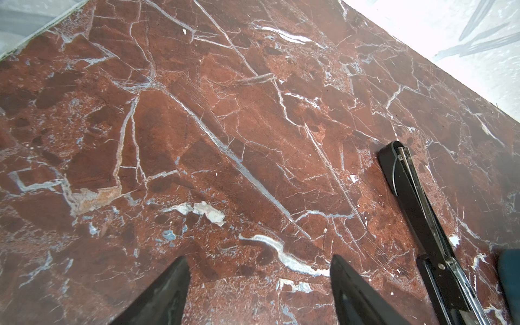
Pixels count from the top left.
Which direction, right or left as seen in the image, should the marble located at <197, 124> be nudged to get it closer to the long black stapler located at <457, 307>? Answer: right
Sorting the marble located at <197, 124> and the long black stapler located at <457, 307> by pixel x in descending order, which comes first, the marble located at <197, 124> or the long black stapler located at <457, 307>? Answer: the long black stapler
